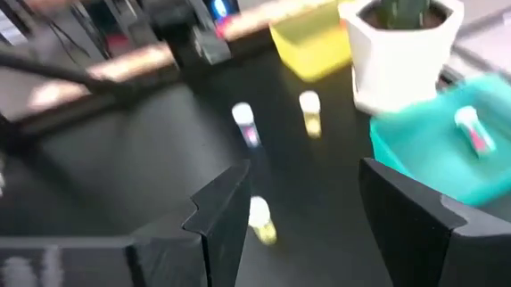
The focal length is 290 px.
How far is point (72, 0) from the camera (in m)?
1.256
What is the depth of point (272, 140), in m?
0.435
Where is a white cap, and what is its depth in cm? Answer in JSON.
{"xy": [309, 103], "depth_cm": 39.2}
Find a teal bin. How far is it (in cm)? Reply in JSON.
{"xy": [421, 144], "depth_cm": 38.5}
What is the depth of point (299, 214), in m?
0.350
